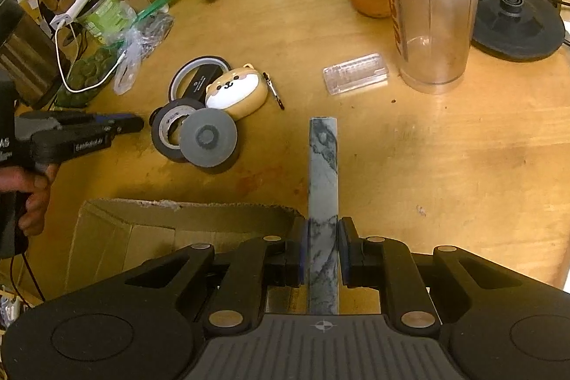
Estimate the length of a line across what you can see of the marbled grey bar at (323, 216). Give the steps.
Actual size ≈ 1.1 cm
Edges: (308, 216), (337, 216)
Size in pixels = 337 − 308 = 29 px
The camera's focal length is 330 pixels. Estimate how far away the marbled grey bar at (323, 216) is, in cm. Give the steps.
Depth = focal length × actual size / size in pixels = 330 × 1.1 / 29 = 12.5 cm
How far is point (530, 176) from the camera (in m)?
0.254
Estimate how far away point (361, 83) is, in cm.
34.2
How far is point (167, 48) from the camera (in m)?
0.479
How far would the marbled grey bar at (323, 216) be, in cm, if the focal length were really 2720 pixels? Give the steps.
Depth = focal length × actual size / size in pixels = 2720 × 1.1 / 29 = 103.2 cm
